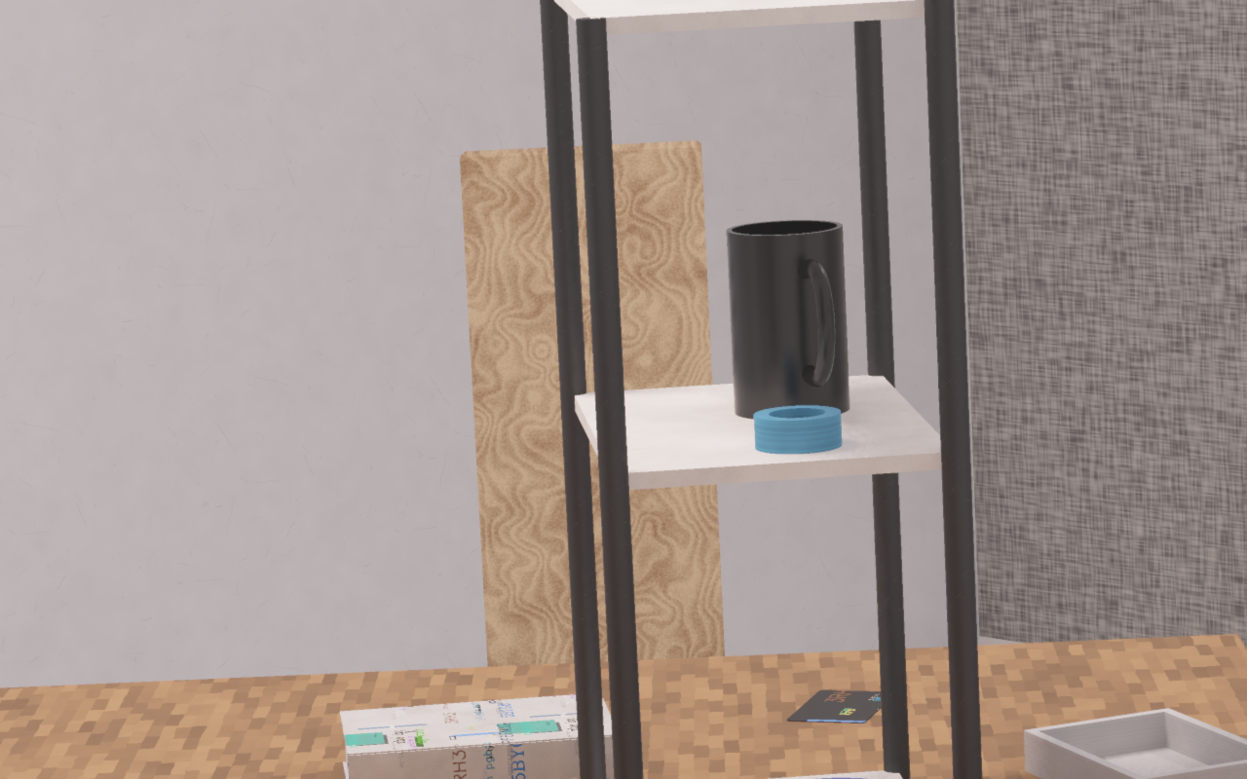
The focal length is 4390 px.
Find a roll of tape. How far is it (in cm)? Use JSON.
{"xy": [798, 429], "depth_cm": 242.7}
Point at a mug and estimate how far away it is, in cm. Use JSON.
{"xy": [787, 315], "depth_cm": 252.9}
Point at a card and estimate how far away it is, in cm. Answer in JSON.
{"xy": [839, 707], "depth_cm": 293.1}
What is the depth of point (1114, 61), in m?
6.74
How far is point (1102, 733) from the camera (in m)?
2.75
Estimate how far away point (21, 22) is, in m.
5.59
